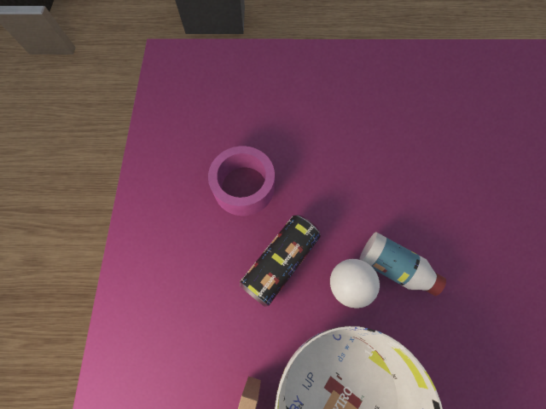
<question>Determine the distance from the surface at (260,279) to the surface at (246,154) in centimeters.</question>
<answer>20 centimetres</answer>
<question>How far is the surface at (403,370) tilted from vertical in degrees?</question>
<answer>10°</answer>
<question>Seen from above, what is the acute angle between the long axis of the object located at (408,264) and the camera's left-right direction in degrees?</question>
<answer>31°</answer>
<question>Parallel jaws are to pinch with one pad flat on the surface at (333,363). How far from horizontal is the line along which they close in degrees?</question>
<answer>90°</answer>
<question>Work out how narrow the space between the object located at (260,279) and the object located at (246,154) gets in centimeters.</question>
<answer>5 centimetres</answer>
